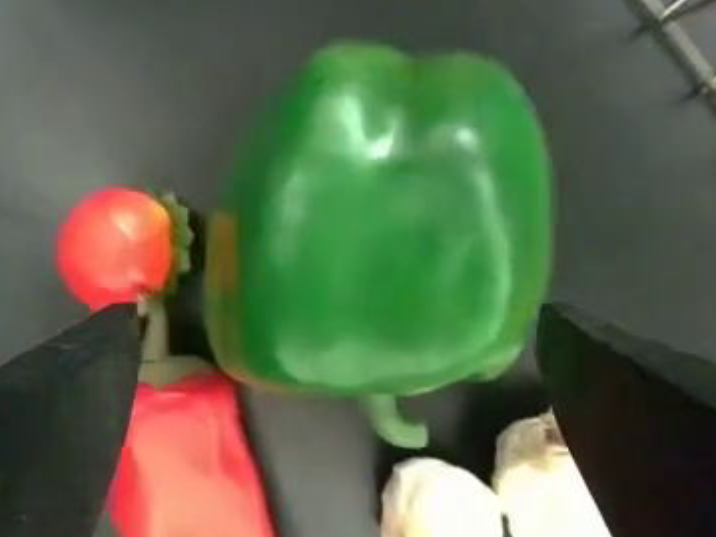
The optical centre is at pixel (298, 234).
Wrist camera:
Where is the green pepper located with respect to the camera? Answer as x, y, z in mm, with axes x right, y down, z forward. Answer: (16, 6, 120)
